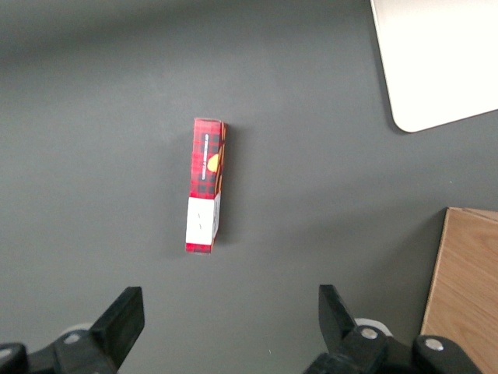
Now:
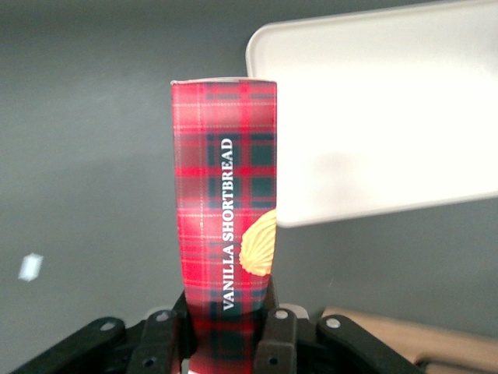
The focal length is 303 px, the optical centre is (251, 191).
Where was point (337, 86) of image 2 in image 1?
[443, 12]
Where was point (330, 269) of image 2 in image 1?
[448, 171]
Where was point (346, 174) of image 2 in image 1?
[456, 84]
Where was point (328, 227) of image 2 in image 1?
[444, 134]
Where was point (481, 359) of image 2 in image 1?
out of view
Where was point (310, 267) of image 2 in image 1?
[431, 171]
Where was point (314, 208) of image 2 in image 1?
[431, 117]
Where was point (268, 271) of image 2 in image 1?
moved
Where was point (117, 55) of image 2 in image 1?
[272, 14]
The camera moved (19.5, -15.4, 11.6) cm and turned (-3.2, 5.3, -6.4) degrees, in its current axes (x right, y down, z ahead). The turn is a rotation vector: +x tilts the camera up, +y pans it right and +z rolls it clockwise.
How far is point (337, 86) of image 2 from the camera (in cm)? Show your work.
In image 1: (443, 12)
Lens distortion: small
Without the rotation = (443, 12) rotated by (3.2, -5.3, 6.4) degrees = (430, 20)
Shift in x = 430 - 337 = 93 px
Pixels from centre = 430 - 251 = 179 px
Depth = (focal length * move right - pixels from centre * move ahead) / shift = (303 * 19.5 - 179 * 11.6) / 93 = (5908.5 - 2076.4) / 93 = 3832.1 / 93 = 41.2 cm
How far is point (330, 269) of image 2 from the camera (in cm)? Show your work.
In image 1: (448, 171)
Lens distortion: small
Without the rotation = (448, 171) rotated by (3.2, -5.3, 6.4) degrees = (413, 175)
Shift in y = 175 - 269 = -94 px
Pixels from centre = 175 - 191 = -16 px
Depth = (focal length * move down - pixels from centre * move ahead) / shift = (303 * (-15.4) - (-16) * 11.6) / (-94) = (-4666.2 - (-185.6)) / (-94) = -4480.6 / (-94) = 47.7 cm
